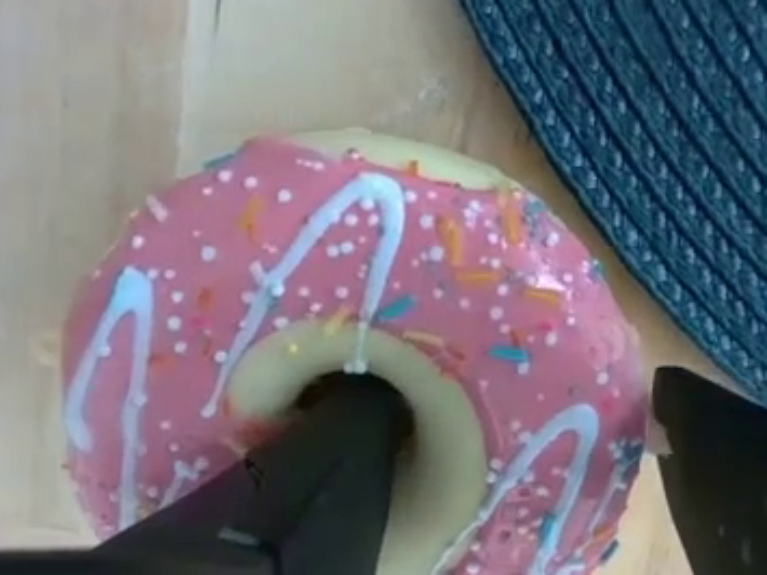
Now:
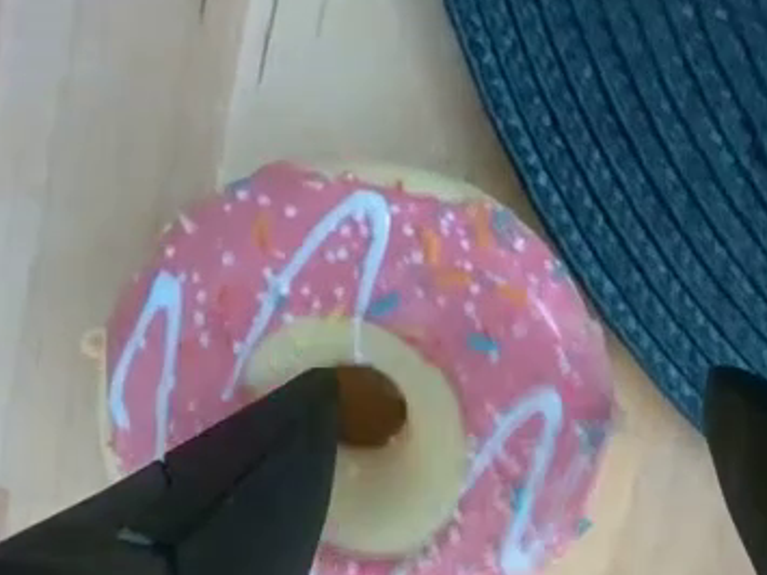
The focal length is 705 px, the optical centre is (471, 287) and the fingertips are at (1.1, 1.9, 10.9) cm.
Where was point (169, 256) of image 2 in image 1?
[136, 248]
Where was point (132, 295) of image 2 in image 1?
[92, 294]
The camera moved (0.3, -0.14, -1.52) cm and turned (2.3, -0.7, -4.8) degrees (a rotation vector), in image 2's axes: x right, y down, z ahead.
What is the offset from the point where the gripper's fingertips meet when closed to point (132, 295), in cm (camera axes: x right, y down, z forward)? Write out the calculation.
Same point in image 1: (92, 294)
Lens distortion: small
Without the rotation = (92, 294) rotated by (-2.3, 0.7, 4.8) degrees = (102, 291)
Shift in x = 102 - 132 = -30 px
Pixels from centre = 102 - 471 = -369 px
Depth = (focal length * move right - pixels from centre * move ahead) / shift = (705 * 0.3 - (-369) * (-1.52)) / (-30) = (211.5 - 560.88) / (-30) = -349.38 / (-30) = 11.6 cm
Right of the camera = (x - centre x) * depth / focal length = (132 - 471) * 11.6 / 705 = -5.6 cm
Down from the camera = (y - centre y) * depth / focal length = (295 - 287) * 11.6 / 705 = 0.1 cm
Offset = (right, down, depth) - fingertips = (-5.6, 0.1, 11.6) - (1.1, 1.9, 10.9) = (-6.7, -1.8, 0.7) cm
Would closing now pinch that exact spot? no
